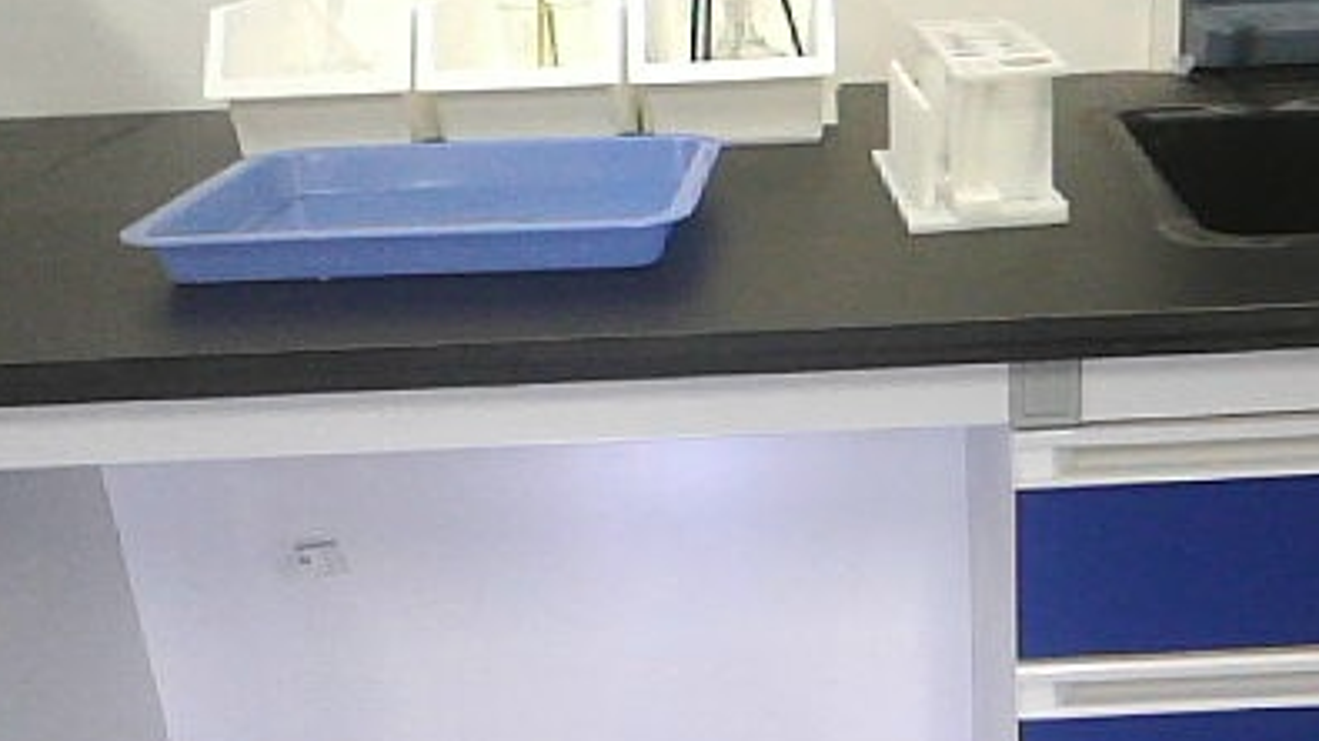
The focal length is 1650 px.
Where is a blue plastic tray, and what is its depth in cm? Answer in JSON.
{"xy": [612, 185], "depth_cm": 114.7}
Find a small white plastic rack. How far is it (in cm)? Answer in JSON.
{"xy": [970, 161], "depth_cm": 103.1}
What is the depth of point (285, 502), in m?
1.277
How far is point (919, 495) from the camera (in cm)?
129.2
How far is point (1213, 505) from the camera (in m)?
0.916
